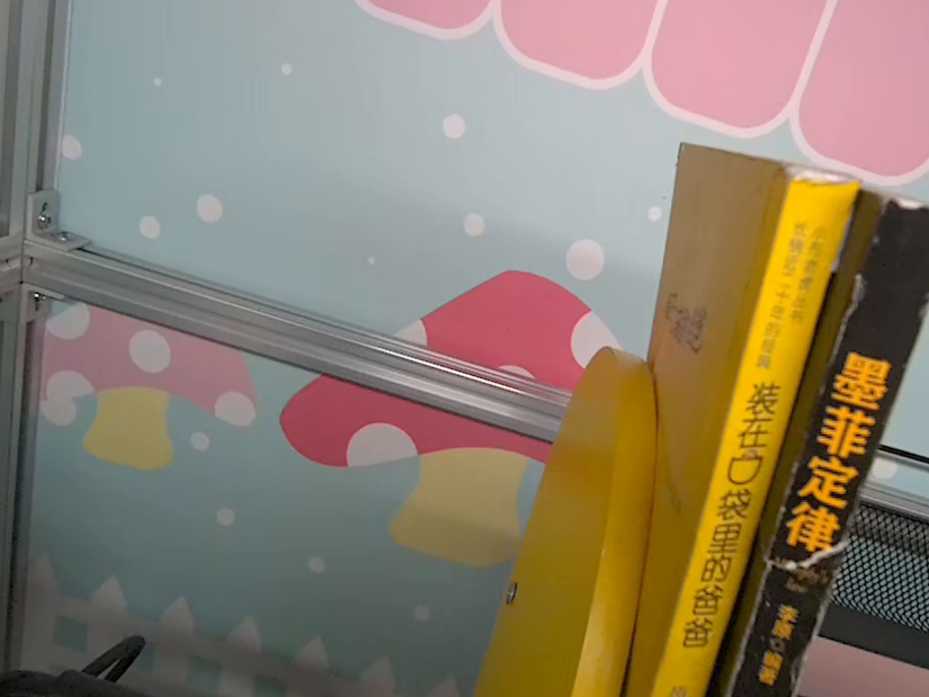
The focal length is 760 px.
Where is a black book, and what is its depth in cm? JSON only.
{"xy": [896, 244], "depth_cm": 13.8}
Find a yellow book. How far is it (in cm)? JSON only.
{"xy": [761, 216], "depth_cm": 15.1}
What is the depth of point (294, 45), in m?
0.507
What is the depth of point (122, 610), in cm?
66.0
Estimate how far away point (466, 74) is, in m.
0.508
